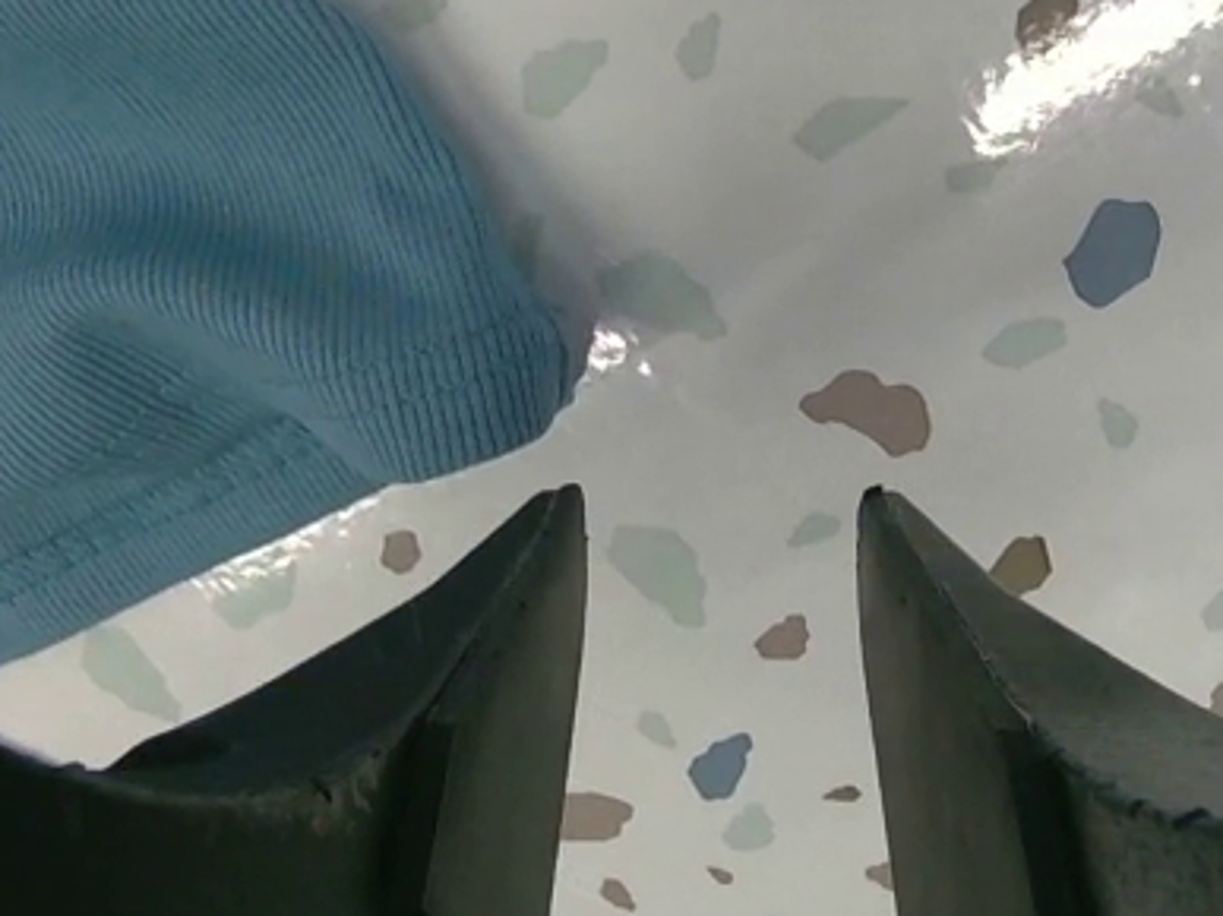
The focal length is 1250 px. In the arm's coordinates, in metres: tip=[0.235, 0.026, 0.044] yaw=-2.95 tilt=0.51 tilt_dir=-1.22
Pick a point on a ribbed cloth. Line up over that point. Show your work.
Ribbed cloth: pixel (96, 273)
Spot straight below the gripper: (742, 401)
Offset right in the image ~ -0.092 m
Offset up in the image ~ 0.020 m
Image right, in the arm's axes = (cos(yaw), sin(yaw)) = (cos(-2.95), sin(-2.95)) = (-0.982, -0.190)
Image up, in the arm's axes = (-sin(yaw), cos(yaw)) = (0.190, -0.982)
Move = offset right * image right + offset up * image up = -0.092 * (-0.982, -0.190) + 0.020 * (0.190, -0.982) = (0.094, -0.002) m
Goal = tip + move = (0.235, 0.026) + (0.094, -0.002) = (0.329, 0.024) m
Length of the move = sqrt(0.094**2 + (-0.002)**2) = 0.094 m
Lined up already (within 0.02 m)? 0.094 >= 0.02, so no
